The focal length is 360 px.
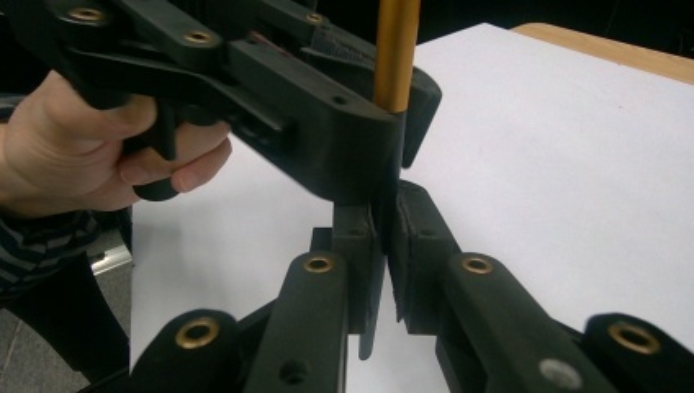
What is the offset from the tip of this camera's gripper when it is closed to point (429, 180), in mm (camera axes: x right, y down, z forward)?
(56, -18, 166)

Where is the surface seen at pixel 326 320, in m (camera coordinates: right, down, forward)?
(-0.003, 0.020, 0.056)

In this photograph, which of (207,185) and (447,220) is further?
(207,185)

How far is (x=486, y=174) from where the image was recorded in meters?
0.28

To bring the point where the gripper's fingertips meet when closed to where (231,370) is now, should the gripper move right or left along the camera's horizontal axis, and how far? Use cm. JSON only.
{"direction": "left", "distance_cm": 2.7}

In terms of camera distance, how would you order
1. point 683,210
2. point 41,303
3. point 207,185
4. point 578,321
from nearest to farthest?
point 578,321
point 683,210
point 207,185
point 41,303

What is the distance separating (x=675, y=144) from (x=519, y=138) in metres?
0.11

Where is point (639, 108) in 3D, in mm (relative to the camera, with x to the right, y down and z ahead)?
(256, -76, 309)

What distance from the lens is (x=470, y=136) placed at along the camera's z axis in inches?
12.34

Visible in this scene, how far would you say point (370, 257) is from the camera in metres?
0.08

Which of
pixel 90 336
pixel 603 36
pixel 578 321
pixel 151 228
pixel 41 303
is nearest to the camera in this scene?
pixel 578 321

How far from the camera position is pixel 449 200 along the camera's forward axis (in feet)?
0.85

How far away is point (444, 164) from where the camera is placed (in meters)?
0.29

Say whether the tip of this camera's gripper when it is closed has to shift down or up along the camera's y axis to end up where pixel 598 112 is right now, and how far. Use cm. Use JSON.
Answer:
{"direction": "up", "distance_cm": 8.2}

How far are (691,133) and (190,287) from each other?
39.0 cm

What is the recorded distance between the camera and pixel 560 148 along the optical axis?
28.5cm

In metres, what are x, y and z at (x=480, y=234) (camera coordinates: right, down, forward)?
(0.088, 0.025, 0.232)

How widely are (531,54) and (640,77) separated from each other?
0.367 feet

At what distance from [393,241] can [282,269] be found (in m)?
0.16

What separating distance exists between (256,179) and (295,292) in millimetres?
259

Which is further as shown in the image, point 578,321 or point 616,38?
point 616,38

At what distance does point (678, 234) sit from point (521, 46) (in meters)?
0.30

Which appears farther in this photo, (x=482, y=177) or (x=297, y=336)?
(x=482, y=177)

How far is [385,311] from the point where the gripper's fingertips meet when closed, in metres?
0.11

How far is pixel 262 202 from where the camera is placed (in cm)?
28.7

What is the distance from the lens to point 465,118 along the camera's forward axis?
33.6 cm

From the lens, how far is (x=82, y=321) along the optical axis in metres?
0.37
